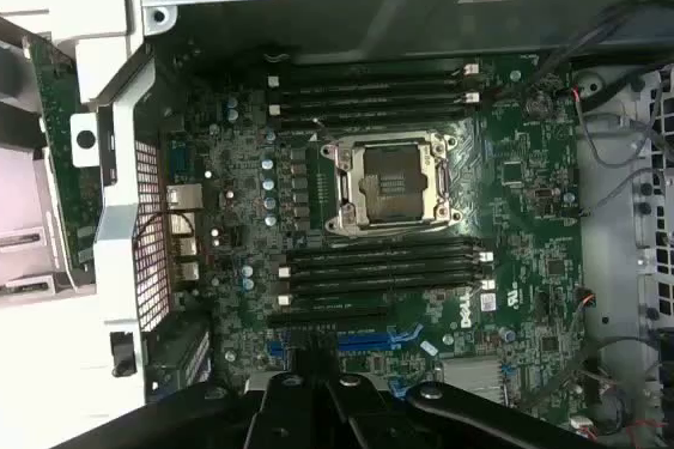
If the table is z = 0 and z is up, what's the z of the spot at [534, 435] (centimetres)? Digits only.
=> 27.9
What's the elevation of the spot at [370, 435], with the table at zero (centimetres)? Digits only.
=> 28.1
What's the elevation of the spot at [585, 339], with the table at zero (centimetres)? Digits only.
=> 0.0
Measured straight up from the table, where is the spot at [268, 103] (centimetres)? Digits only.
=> 2.3
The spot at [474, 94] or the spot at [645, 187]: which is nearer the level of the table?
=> spot at [645, 187]
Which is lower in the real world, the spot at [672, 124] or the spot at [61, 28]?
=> spot at [672, 124]
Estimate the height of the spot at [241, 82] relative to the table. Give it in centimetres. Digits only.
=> 1.9
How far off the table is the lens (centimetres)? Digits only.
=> 36.6
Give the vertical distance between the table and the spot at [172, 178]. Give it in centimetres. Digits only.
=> 3.0
